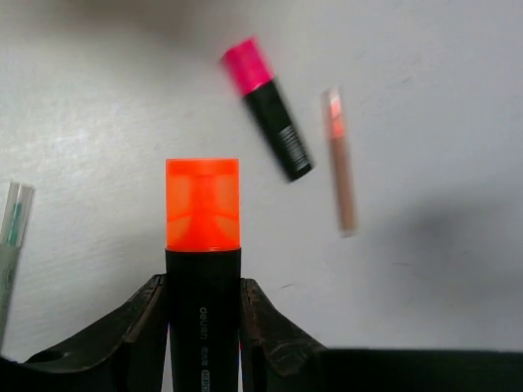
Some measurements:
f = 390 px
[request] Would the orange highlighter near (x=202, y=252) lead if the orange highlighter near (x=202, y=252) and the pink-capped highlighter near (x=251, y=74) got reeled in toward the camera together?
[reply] Yes.
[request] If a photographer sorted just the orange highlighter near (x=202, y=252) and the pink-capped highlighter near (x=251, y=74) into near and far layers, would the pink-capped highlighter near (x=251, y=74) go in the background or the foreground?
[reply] The background.
